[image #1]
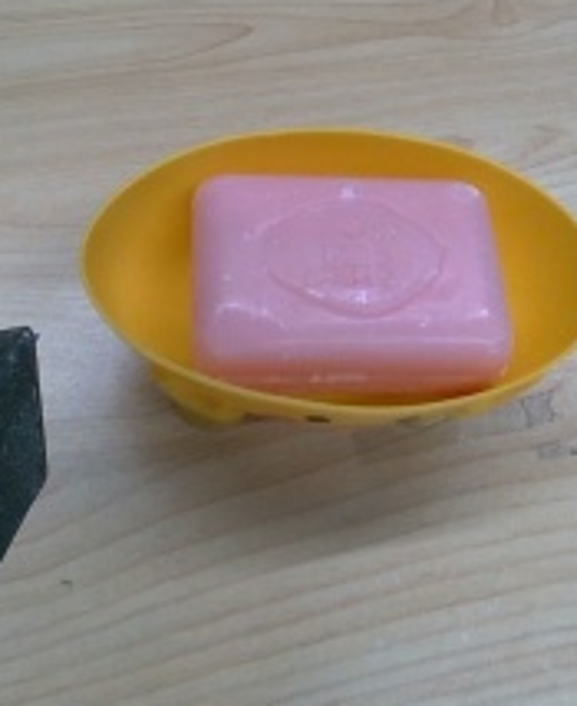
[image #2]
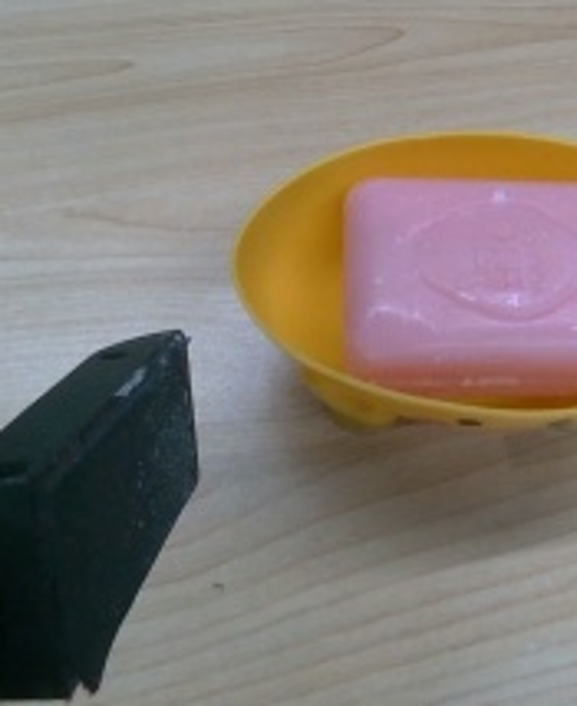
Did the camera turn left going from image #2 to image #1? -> No.
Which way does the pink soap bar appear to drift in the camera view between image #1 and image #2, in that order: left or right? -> Right.
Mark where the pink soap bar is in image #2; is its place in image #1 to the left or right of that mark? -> Left.
